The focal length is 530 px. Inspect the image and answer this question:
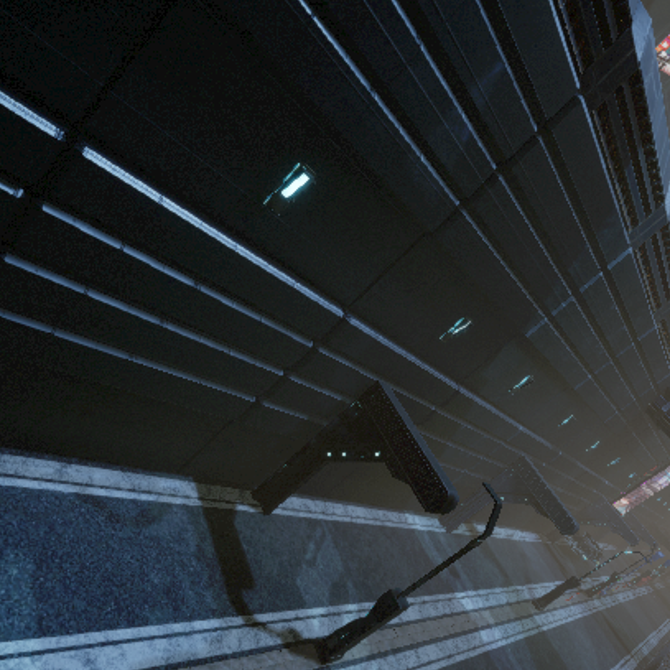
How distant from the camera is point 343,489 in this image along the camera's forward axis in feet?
57.7

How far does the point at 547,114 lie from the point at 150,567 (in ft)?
37.7

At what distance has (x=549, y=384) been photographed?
18.7 m

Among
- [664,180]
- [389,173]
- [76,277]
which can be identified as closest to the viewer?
[76,277]

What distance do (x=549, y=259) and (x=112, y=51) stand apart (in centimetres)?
1022

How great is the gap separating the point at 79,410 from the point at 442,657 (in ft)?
43.0

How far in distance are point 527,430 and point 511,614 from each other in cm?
843

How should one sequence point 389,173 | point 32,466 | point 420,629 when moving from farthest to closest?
point 420,629 > point 32,466 > point 389,173

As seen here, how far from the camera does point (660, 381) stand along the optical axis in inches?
915

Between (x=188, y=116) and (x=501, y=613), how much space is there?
22145mm

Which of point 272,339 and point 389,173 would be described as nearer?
point 389,173

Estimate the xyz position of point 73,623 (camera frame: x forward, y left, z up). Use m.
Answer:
(8.47, 4.31, -4.77)

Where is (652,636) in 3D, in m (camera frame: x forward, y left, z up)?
(39.76, -25.56, -24.25)

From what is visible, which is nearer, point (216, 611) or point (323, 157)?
point (323, 157)

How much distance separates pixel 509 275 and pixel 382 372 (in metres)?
3.87

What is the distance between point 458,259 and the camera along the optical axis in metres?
11.5

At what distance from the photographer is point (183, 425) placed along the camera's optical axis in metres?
11.8

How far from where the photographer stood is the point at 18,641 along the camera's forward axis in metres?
7.71

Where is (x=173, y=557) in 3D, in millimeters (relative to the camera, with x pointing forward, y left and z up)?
(10979, 3420, -4757)

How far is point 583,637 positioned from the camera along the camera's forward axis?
1061 inches

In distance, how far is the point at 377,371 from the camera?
43.3 ft

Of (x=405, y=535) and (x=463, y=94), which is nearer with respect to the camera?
(x=463, y=94)

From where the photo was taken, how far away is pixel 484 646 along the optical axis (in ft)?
59.6
